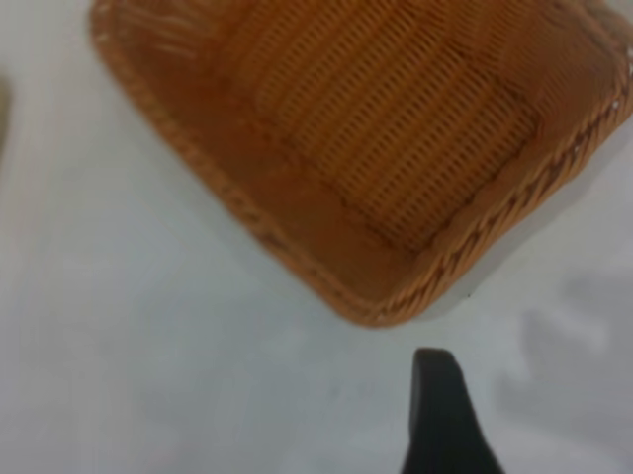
(1) Distance of the basket seen at (386, 148) from the lens? Round it.
Solution: about 16 inches
(2) Distance of the spot at (315, 56) from the lens? Round it.
Solution: about 17 inches
(3) Distance of the spot at (95, 62) from the lens? Round it.
Solution: about 20 inches
(4) Distance of the spot at (598, 381) from the lens? Round it.
Solution: about 14 inches
(5) Distance of the spot at (338, 56) from the lens? Round it.
Solution: about 17 inches
(6) Distance of the spot at (277, 67) from the lens? Round it.
Solution: about 17 inches
